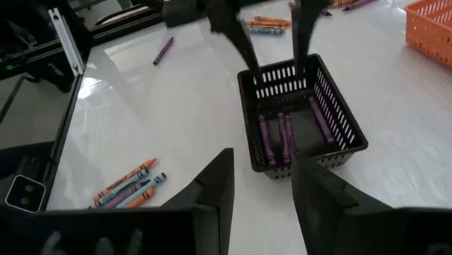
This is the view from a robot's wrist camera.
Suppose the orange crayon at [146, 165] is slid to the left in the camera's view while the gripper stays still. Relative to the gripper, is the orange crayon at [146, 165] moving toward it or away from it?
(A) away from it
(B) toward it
A
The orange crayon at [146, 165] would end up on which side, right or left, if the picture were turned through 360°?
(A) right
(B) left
B
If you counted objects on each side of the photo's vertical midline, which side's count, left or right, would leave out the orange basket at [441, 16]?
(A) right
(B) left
B
